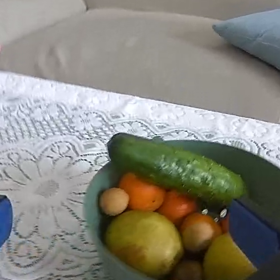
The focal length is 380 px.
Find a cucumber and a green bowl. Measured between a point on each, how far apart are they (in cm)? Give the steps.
Cucumber: pixel (175, 168), depth ≈ 32.6 cm
Green bowl: pixel (279, 182), depth ≈ 34.1 cm
Difference across the image ≈ 10.7 cm
Depth difference = 34.1 − 32.6 = 1.5 cm
Total distance = √(difference across the image² + depth difference²) = √(10.7² + 1.5²) = 10.8 cm
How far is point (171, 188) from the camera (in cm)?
33.8
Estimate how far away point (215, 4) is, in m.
1.248
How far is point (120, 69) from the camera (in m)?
0.791
